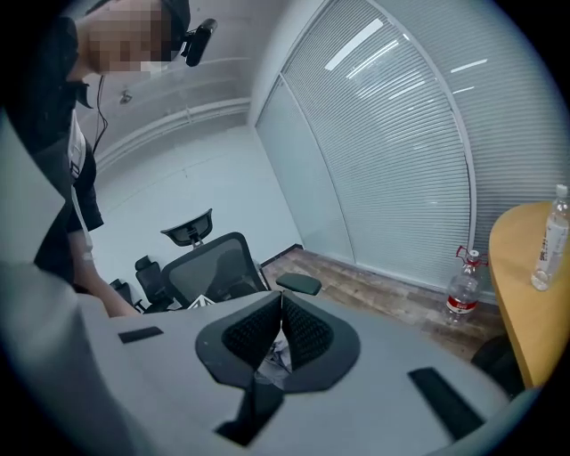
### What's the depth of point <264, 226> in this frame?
Approximately 2.36 m

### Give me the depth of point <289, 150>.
Approximately 1.63 m

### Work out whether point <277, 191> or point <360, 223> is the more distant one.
Point <277, 191>

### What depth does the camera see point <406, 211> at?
Approximately 0.78 m

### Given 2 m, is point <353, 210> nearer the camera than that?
Yes

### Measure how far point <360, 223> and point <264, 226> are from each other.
Approximately 1.58 m

